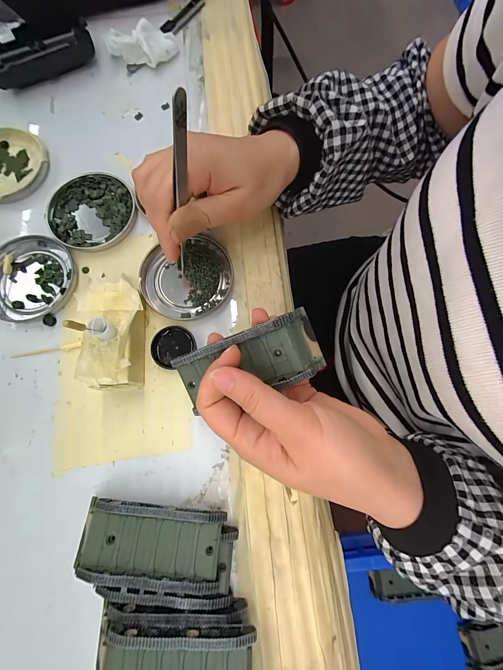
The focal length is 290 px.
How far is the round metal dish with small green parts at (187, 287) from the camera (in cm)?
25.4
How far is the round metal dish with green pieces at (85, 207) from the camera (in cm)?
26.9
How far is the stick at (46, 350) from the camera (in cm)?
24.2
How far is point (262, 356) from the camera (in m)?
0.183
